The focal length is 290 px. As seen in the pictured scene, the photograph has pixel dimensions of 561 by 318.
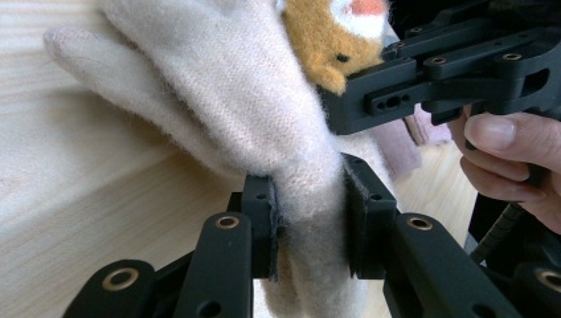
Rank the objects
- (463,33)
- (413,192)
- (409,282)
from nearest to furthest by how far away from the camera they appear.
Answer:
(409,282) < (463,33) < (413,192)

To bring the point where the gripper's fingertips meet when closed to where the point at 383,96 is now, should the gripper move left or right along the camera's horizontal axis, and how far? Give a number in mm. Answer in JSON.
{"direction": "right", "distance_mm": 29}

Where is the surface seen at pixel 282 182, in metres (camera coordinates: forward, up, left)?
(0.086, -0.007, -0.001)

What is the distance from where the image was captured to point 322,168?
0.086 m

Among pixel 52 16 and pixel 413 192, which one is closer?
pixel 52 16

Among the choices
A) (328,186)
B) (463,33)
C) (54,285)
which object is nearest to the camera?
(328,186)

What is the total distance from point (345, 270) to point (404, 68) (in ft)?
0.252

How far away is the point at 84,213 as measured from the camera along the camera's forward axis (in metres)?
0.119

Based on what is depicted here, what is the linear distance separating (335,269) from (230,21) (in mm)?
81

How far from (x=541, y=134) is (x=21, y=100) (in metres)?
0.215

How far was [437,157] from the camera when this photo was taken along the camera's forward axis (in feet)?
1.124

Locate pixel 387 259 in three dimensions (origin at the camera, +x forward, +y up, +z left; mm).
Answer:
(75, -26, -28)

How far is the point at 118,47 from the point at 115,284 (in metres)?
0.081

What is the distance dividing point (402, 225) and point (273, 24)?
6.9 centimetres

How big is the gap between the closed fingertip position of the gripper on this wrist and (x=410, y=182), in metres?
0.209

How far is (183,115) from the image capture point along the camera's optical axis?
0.093 metres

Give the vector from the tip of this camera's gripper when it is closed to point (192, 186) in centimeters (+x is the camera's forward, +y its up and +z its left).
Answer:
(3.8, -0.7, 5.6)

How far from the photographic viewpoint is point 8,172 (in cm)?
11.0

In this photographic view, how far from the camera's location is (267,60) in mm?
86

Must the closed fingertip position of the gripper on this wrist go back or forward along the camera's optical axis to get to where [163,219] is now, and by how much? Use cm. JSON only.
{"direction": "forward", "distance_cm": 2.3}

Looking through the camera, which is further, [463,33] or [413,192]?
[413,192]

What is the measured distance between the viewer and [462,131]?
157mm

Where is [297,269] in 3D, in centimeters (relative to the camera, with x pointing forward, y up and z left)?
(8.8, -3.4, -0.5)

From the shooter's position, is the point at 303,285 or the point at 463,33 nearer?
the point at 303,285

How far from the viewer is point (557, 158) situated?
0.119 meters

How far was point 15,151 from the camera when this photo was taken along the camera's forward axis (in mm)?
113
